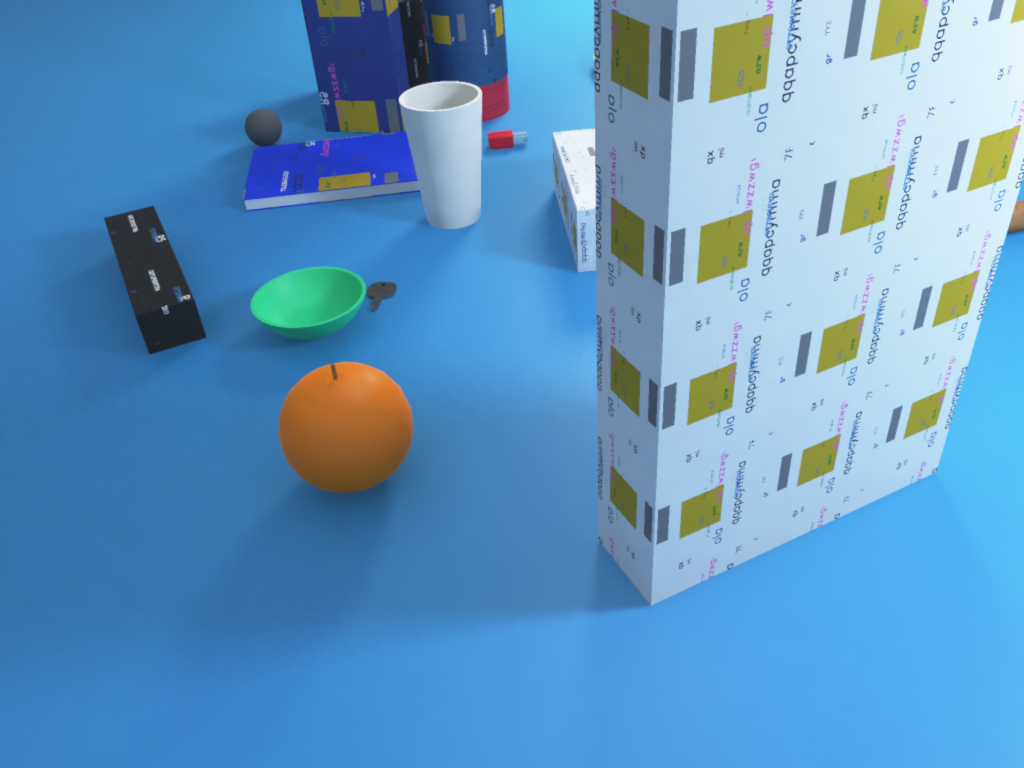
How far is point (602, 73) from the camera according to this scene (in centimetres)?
35.2

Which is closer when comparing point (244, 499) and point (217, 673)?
point (217, 673)

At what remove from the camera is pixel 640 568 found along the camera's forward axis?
474 mm

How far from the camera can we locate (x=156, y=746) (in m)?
0.431

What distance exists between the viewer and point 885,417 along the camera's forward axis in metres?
0.485

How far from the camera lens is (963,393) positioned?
1.966ft

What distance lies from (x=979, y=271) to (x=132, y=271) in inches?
23.65

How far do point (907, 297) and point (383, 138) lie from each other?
26.27 inches

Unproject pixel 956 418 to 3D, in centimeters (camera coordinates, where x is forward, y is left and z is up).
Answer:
(58.0, -28.2, -2.2)

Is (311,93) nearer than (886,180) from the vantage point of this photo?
No

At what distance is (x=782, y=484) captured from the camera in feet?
1.554

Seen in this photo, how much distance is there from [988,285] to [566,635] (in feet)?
0.912

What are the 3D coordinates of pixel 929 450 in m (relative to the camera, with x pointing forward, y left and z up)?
(0.525, -0.239, -0.038)

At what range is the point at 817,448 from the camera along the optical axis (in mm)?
471

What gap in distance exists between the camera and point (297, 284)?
0.732 meters

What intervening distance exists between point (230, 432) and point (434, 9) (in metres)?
0.562

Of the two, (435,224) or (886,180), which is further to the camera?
(435,224)
